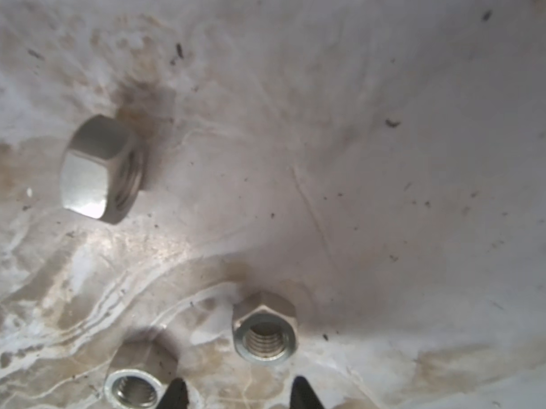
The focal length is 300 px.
Sweeping your eyes right to left across the picture, which one do you see second, the shiny nut at x=142, y=368 or the silver nut at x=265, y=313?
(A) the silver nut (B) the shiny nut
B

Suppose the shiny nut at x=142, y=368 is centered in the frame; which way should the camera turn to center the silver nut at x=265, y=313 instead, left or right?
(A) left (B) right
B

